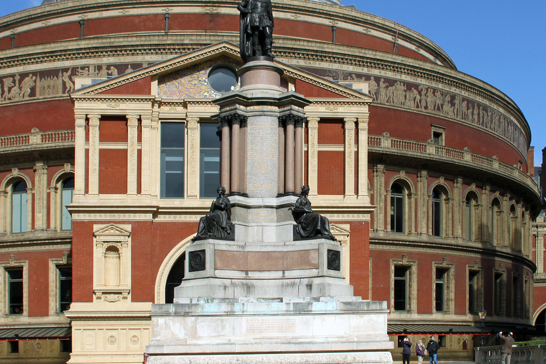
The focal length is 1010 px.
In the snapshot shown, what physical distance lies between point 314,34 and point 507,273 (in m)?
20.6

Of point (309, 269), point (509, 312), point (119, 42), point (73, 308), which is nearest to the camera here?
point (309, 269)

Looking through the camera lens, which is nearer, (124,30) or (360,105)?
(360,105)

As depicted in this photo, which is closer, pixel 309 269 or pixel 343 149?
pixel 309 269

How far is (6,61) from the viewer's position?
2360 inches

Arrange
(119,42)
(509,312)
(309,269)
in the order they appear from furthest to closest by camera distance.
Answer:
(509,312) > (119,42) > (309,269)

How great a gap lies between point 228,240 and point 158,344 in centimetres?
341

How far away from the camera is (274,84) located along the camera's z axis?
29.7 metres

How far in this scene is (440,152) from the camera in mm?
61149

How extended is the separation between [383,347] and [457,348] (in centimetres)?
3567

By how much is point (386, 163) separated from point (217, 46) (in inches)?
605

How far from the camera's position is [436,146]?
6087 centimetres

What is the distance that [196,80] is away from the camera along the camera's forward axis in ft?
162

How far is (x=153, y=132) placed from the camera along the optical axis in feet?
159

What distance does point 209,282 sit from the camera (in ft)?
87.4

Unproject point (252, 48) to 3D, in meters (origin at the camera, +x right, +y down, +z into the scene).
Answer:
(-0.60, -3.97, 29.98)

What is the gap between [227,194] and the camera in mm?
28474

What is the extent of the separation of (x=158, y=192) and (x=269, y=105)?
20.4 metres

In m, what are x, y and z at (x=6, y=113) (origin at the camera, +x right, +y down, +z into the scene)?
(-15.61, -4.01, 59.84)

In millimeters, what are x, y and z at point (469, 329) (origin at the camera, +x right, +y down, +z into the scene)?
(11888, 8930, 61456)

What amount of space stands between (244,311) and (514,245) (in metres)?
46.9

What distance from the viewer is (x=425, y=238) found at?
60.5 metres

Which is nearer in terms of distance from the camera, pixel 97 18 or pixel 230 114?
pixel 230 114
